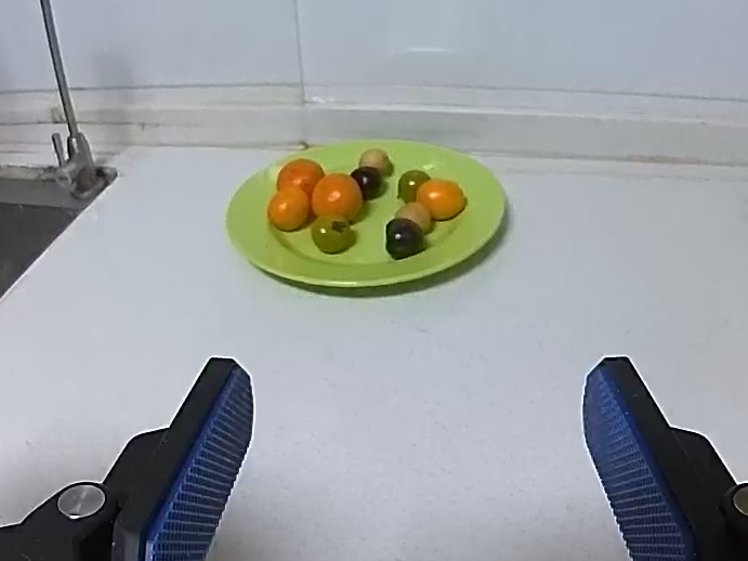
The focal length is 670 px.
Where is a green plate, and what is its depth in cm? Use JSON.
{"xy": [285, 253], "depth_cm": 46.8}
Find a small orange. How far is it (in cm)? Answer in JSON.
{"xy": [441, 194], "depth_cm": 50.8}
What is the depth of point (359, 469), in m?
0.32
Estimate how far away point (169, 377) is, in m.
0.38
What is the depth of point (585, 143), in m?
0.61
